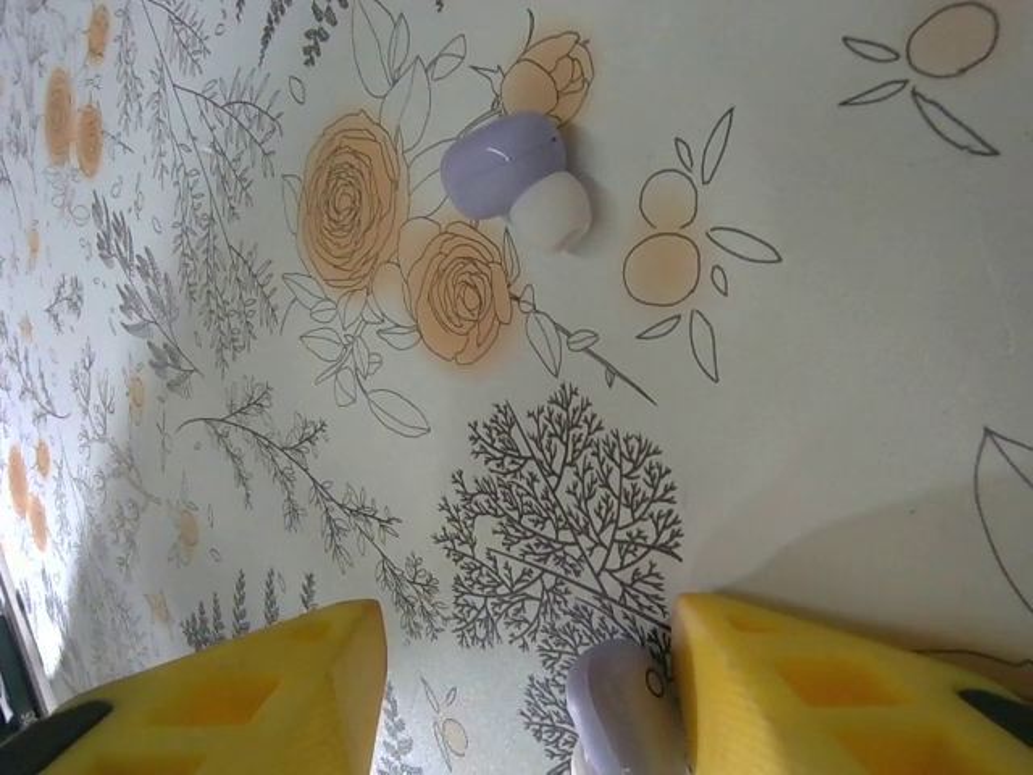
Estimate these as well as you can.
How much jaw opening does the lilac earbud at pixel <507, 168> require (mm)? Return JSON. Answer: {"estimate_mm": 18}
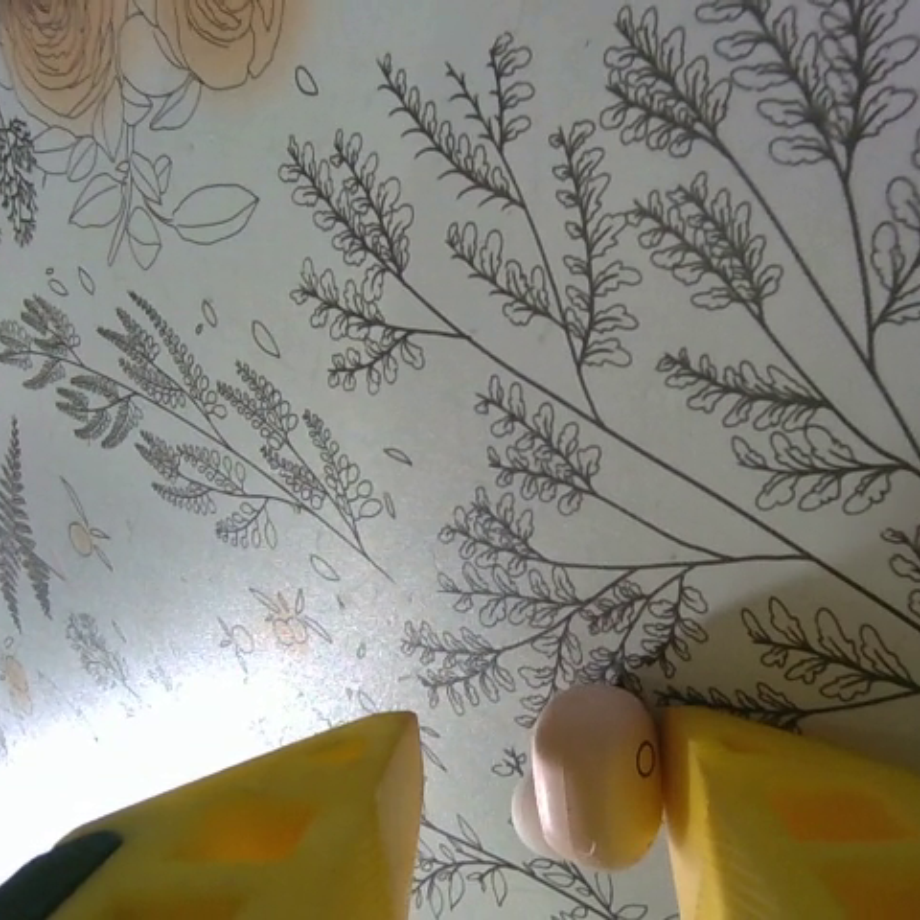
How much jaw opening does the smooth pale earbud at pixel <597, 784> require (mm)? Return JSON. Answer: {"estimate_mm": 16}
